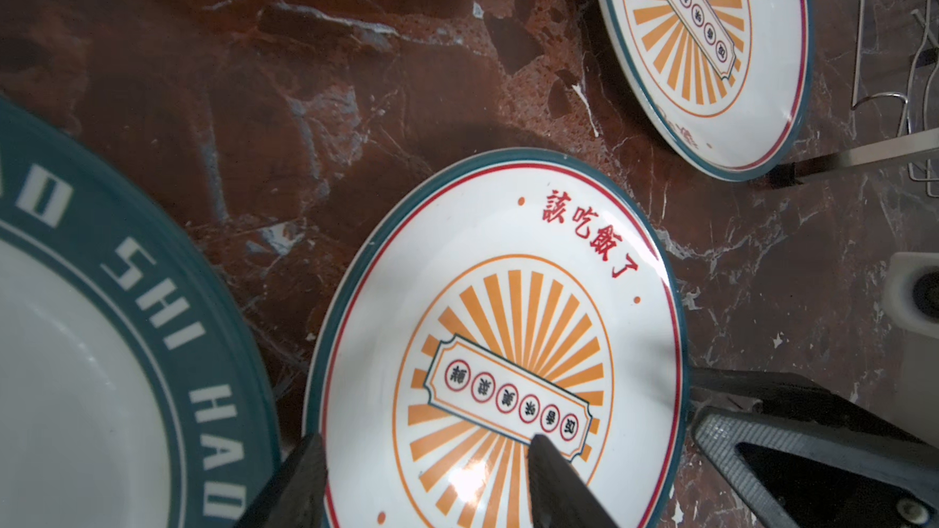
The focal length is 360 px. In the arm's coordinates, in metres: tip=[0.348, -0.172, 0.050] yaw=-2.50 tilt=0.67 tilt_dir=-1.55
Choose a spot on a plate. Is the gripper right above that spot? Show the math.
Plate: at (502, 329)
Going straight down, the gripper lands at: (387, 416)
Offset right in the picture ≈ 0.050 m
Offset up in the picture ≈ 0.025 m
Picture right, in the arm's axes = (cos(yaw), sin(yaw)) = (cos(-2.50), sin(-2.50)) = (-0.801, -0.598)
Picture up, in the arm's axes = (-sin(yaw), cos(yaw)) = (0.598, -0.801)
Move = offset right × picture right + offset up × picture up = 0.050 × (-0.801, -0.598) + 0.025 × (0.598, -0.801) = (-0.025, -0.050) m
Target = tip + move = (0.348, -0.172) + (-0.025, -0.050) = (0.323, -0.222) m
Length of the move = √((-0.025)² + (-0.050)²) = 0.056 m
Lined up (within 0.02 m)? 0.056 ≥ 0.02, so no
